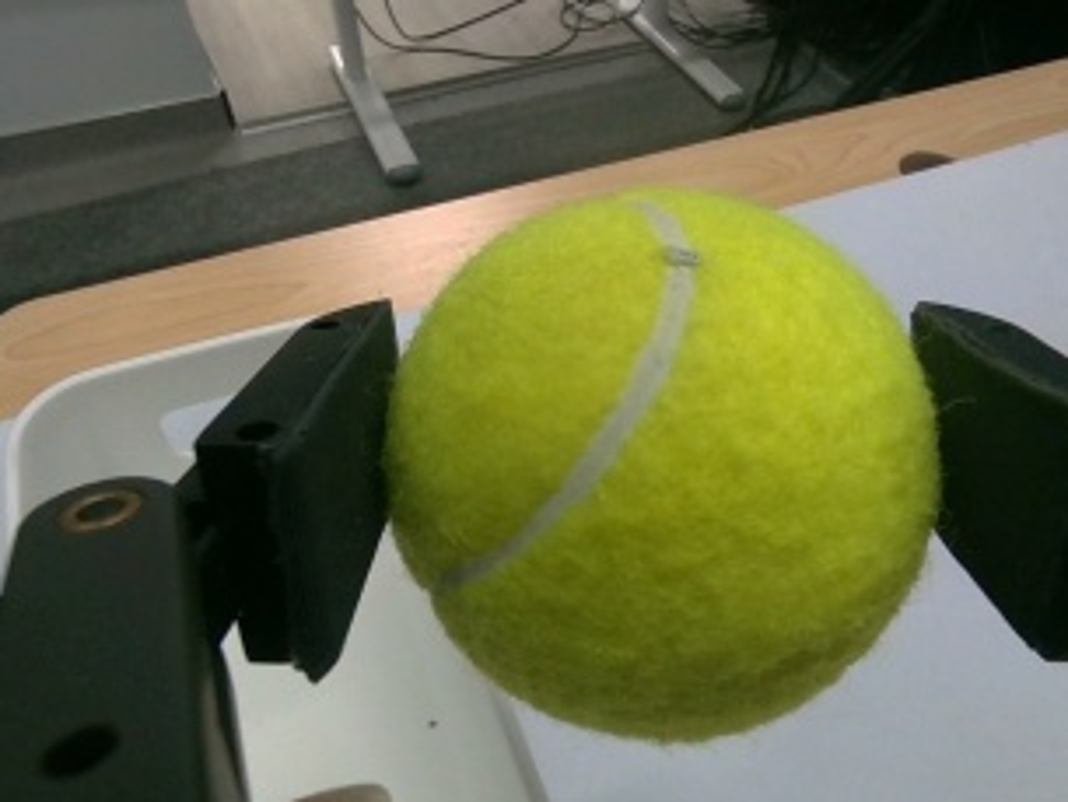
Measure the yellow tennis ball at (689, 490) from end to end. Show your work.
True size ≈ 5.6 cm
Edges: (465, 266), (856, 657)
Size in pixels = √((856 - 465)² + (657 - 266)²) = 553 px
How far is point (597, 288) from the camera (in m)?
0.066
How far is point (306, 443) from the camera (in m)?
0.073
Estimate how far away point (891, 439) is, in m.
0.072
